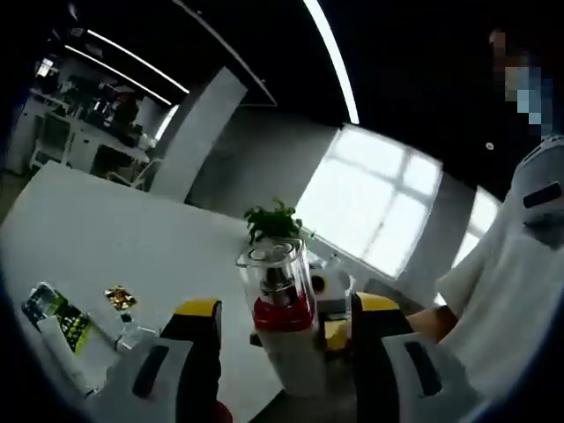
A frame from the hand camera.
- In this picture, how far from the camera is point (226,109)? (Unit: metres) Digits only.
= 2.71
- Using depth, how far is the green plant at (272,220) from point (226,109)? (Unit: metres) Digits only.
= 2.56
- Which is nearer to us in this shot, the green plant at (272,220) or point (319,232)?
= green plant at (272,220)
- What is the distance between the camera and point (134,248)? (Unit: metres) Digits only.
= 0.44
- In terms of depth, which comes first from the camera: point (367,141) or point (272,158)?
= point (367,141)
